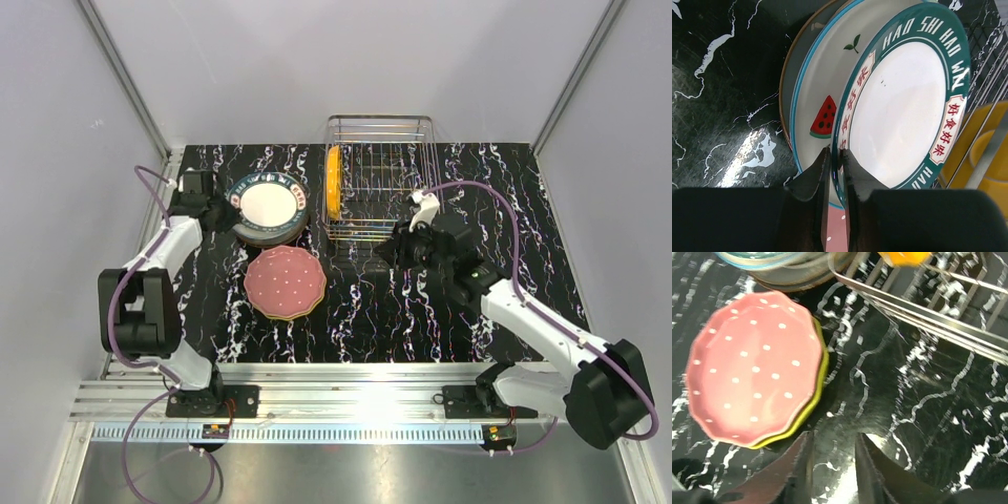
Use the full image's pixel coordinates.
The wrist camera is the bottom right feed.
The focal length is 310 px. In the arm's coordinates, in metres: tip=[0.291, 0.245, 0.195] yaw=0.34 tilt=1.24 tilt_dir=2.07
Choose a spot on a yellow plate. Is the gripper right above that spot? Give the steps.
Yellow plate: pixel (819, 389)
Going straight down, the gripper lands at: (912, 472)
Offset right in the picture ~ -0.089 m
Offset up in the picture ~ 0.092 m
Picture right, in the arm's axes = (cos(yaw), sin(yaw)) = (cos(0.34), sin(0.34)) = (0.943, 0.333)
Picture up, in the arm's axes = (-sin(yaw), cos(yaw)) = (-0.333, 0.943)
Move = offset right * picture right + offset up * picture up = -0.089 * (0.943, 0.333) + 0.092 * (-0.333, 0.943) = (-0.115, 0.057) m
Goal = tip + move = (0.291, 0.245) + (-0.115, 0.057) = (0.176, 0.302) m
Length of the move = sqrt((-0.115)**2 + 0.057**2) = 0.128 m
Lined up (within 0.02 m)? 0.128 >= 0.02, so no
